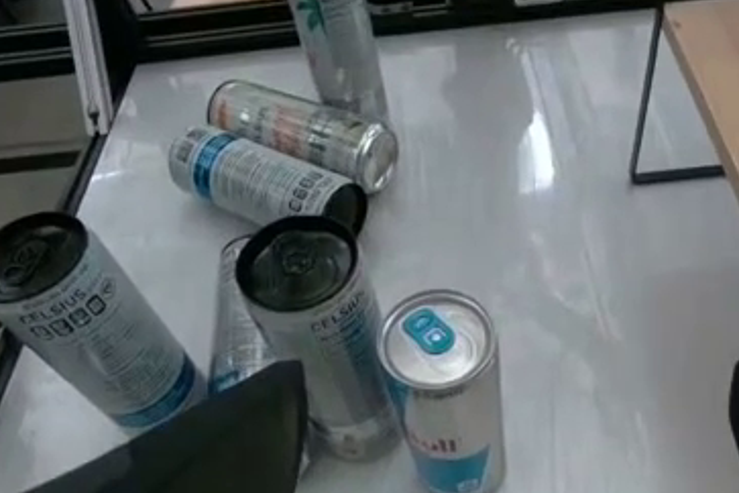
(1) Which one, the blue-labelled can at 436,333 or the black-topped aluminium can at 310,300, is not the leftmost of the two?
Solution: the blue-labelled can
(2) If this photo were rotated a quarter turn clockwise, would the black-topped aluminium can at 310,300 end up below or above the blue-labelled can at 436,333?
Solution: above
